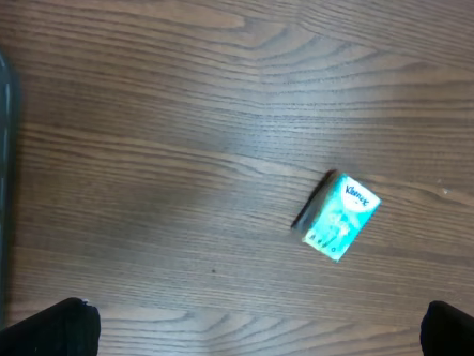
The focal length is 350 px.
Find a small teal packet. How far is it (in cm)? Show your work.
Position in the image: (342, 206)
Edge pixels: (313, 246), (358, 183)
Apparent size = sqrt((358 - 313)^2 + (246 - 183)^2) = 77 px
True size ≈ 7.3 cm
Depth = focal length * true size / apparent size = 350 * 7.3 / 77 = 33.2 cm
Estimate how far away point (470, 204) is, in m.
0.379
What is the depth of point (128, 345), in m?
0.347
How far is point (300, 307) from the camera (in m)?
0.369
